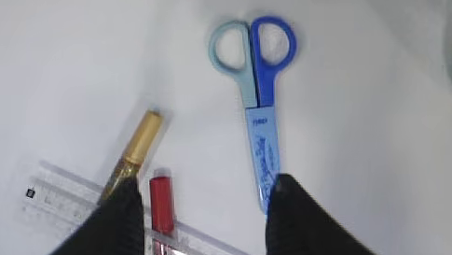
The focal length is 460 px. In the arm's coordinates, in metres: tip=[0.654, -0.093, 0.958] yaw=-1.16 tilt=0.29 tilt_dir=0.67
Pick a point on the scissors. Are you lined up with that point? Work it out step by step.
Scissors: at (255, 77)
Going straight down, the gripper lands at: (217, 94)
Error right in the image: about 0.023 m
Error up in the image: about 0.011 m
Image right, in the arm's axes = (cos(yaw), sin(yaw)) = (cos(-1.16), sin(-1.16)) = (0.399, -0.917)
Image up, in the arm's axes = (-sin(yaw), cos(yaw)) = (0.917, 0.399)
Move = error right * image right + error up * image up = 0.023 * (0.399, -0.917) + 0.011 * (0.917, 0.399) = (0.019, -0.017) m
New position = tip + move = (0.654, -0.093) + (0.019, -0.017) = (0.673, -0.110) m
Distance to move = sqrt(0.019^2 + (-0.017)^2) = 0.025 m
Lined up (within 0.02 m)? 0.025 >= 0.02, so no
